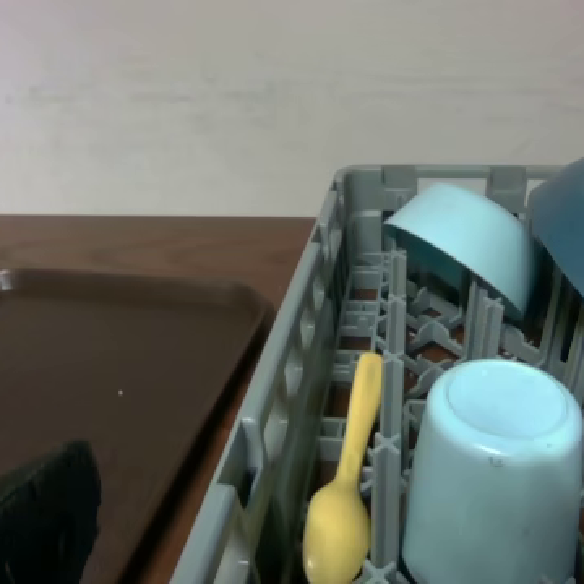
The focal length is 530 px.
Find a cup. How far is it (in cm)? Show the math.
Location: (490, 532)
Opposite edges: (412, 466), (581, 482)
Size in pixels = √((581 - 412)² + (482 - 466)²) = 170 px
Actual size ≈ 6.2 cm
Depth = focal length · actual size / size in pixels = 530 · 6.2 / 170 = 19.3 cm
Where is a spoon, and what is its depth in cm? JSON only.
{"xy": [336, 542], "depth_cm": 23.6}
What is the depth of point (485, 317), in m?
0.286
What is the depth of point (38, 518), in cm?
7.8
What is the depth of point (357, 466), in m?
0.277
